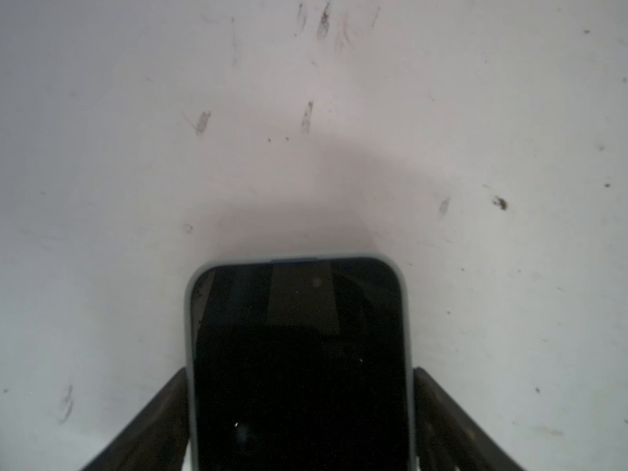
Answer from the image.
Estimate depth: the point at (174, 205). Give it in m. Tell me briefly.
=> The point at (174, 205) has a depth from the camera of 0.093m.
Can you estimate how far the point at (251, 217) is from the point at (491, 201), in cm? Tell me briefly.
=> The distance separating the point at (491, 201) and the point at (251, 217) is roughly 9.2cm.
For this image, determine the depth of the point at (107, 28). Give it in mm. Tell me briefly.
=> From where the picture was taken, the point at (107, 28) is about 90mm away.
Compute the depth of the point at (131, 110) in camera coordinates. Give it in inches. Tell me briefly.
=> The camera is separated from the point at (131, 110) by 3.6in.
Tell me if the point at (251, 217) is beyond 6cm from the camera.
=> yes
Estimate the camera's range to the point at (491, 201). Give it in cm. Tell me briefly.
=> From the viewpoint of this photo, the point at (491, 201) is 10.5cm away.
